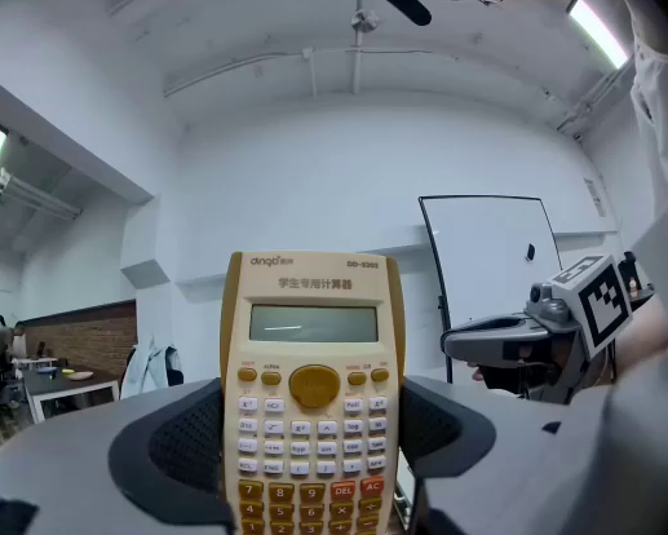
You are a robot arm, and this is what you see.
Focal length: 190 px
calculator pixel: (313, 420)
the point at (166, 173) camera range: 1209 mm
